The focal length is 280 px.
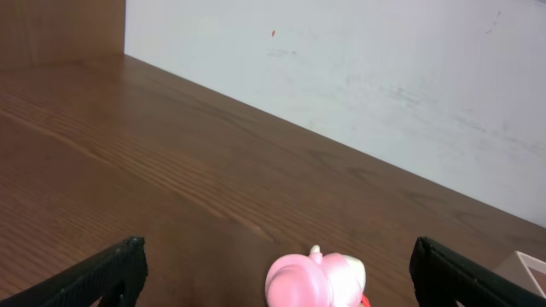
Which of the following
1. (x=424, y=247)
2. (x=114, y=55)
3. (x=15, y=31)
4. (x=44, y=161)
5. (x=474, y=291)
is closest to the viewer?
(x=474, y=291)

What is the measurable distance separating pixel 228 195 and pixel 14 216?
0.218 meters

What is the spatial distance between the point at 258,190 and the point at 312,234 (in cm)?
9.9

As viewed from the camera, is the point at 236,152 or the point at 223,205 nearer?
the point at 223,205

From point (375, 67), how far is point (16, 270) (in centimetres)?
58.3

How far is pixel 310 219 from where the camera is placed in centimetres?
38.4

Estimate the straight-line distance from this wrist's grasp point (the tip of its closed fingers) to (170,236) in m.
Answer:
0.234

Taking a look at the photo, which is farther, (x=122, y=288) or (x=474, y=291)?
(x=122, y=288)

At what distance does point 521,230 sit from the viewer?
0.538 meters

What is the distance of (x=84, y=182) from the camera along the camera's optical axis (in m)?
0.320

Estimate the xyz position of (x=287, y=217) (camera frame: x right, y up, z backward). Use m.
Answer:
(0.017, -0.086, -0.373)

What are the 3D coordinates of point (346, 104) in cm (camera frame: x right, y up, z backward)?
(15.3, 10.5, -59.0)

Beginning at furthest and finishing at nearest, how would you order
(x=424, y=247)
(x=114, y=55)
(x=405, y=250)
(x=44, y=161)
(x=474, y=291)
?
1. (x=114, y=55)
2. (x=405, y=250)
3. (x=44, y=161)
4. (x=424, y=247)
5. (x=474, y=291)

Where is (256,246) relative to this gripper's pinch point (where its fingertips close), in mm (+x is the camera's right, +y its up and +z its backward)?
(-20, -72, -223)

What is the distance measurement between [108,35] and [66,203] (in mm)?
505

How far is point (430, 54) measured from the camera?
0.507 meters

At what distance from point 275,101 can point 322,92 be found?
111 mm

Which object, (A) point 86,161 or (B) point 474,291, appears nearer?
(B) point 474,291

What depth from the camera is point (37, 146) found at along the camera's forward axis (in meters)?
0.345

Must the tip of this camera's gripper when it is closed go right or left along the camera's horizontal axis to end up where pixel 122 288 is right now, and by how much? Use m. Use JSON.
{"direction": "left", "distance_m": 0.047}

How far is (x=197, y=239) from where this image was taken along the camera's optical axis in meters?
0.302

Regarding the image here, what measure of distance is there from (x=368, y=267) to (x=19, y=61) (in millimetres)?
663

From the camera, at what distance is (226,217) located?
341 millimetres

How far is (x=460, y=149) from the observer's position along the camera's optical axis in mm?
560

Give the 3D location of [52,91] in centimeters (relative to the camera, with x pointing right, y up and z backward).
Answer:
(-37.2, 10.4, -45.9)

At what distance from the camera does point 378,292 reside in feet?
1.030

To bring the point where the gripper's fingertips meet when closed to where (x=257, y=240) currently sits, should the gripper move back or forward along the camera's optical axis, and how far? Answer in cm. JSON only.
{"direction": "forward", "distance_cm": 23.0}
